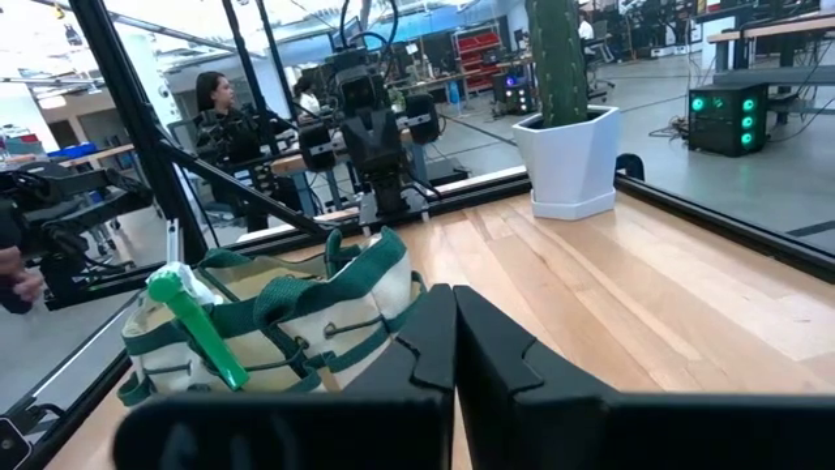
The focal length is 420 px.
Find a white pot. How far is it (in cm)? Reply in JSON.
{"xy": [569, 152], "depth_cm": 56.5}
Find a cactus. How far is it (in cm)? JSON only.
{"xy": [557, 97], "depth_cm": 57.8}
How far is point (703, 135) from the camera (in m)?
3.322
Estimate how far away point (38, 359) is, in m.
2.494
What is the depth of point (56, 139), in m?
4.375
